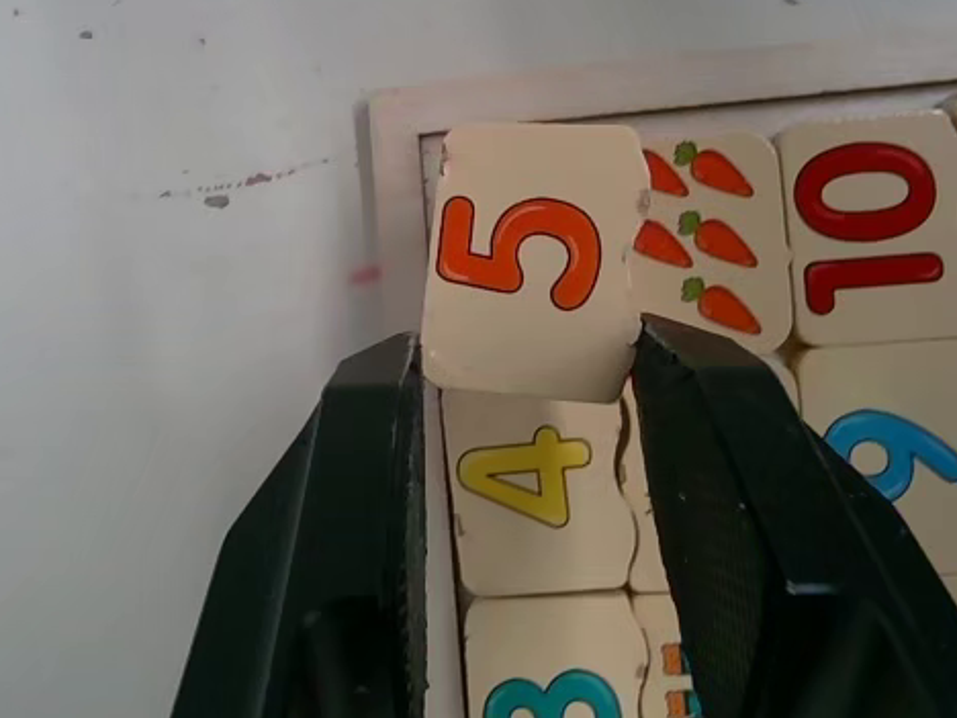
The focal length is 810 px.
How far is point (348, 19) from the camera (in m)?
0.138
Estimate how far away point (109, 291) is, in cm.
13.9
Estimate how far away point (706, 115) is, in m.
0.131
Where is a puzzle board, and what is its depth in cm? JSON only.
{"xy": [735, 170], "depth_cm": 12.7}
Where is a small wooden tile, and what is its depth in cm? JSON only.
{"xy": [559, 661], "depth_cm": 12.5}
